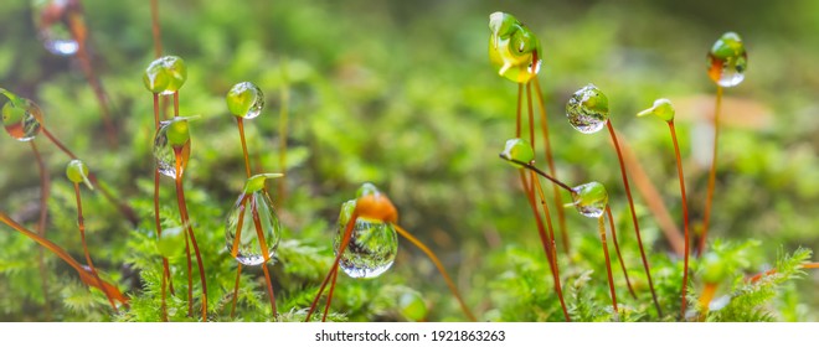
- how far away is the translucent water bead located at (253, 224) from the thin brown stem located at (684, 215)
Measure in inches.
= 0.9
- How far is the point at (165, 294) from me, looking through this camera (inches)?
= 2.0
- camera to the translucent water bead located at (253, 224) distance pls
Measure in inches.
= 1.8
- I want to know how far the point at (165, 294) is from the point at (531, 285). Measure in inches.
= 0.8
- how far away is the thin brown stem located at (684, 215) from the camera in this shot
Measure in inches.
= 1.9
- Compute the depth of the point at (178, 150) in camera coordinates. Measure in inches.
= 1.8
